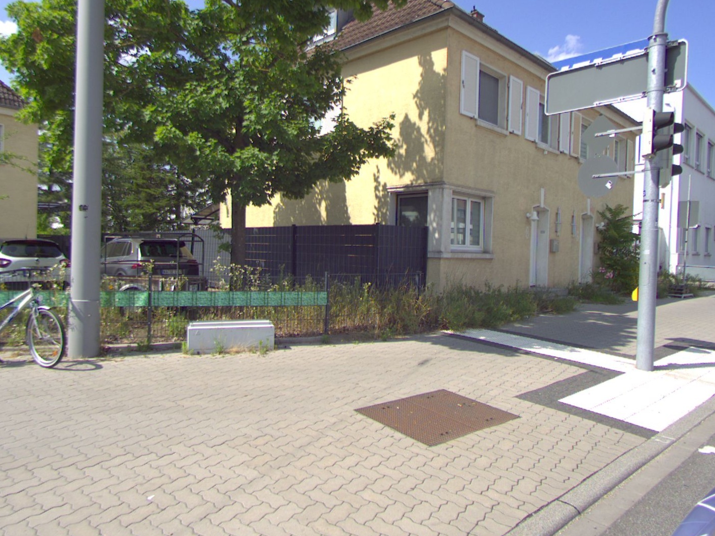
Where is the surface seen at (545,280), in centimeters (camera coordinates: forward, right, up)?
(1513, 544, -34)

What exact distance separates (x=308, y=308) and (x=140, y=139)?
14.3ft

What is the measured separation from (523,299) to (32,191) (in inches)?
1797

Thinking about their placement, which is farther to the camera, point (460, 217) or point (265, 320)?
point (460, 217)

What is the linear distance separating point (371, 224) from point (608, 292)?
8.50 meters

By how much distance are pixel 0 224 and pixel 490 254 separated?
17.4 metres

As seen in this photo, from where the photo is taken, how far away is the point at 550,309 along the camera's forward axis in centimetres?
1173

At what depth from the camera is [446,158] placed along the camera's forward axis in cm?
1062

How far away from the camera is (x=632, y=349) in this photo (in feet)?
26.0

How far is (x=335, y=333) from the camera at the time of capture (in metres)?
7.41

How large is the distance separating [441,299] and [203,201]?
518 cm

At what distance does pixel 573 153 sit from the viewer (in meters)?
15.5

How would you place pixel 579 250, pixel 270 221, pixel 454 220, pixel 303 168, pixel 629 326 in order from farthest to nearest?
pixel 579 250
pixel 270 221
pixel 454 220
pixel 629 326
pixel 303 168

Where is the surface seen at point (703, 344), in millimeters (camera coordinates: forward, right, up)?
(8685, 5578, -1184)

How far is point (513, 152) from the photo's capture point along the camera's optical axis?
12727mm

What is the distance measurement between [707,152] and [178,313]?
111 ft

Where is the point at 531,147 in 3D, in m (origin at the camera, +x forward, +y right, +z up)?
(13.46, 4.52, 3.05)

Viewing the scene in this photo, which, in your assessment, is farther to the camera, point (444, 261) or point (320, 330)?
point (444, 261)

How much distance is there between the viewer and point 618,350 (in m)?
7.70

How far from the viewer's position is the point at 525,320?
10.1 meters

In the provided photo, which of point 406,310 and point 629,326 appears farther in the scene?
point 629,326

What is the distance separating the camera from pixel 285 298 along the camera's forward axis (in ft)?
23.5

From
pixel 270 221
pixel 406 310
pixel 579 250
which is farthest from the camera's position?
pixel 579 250
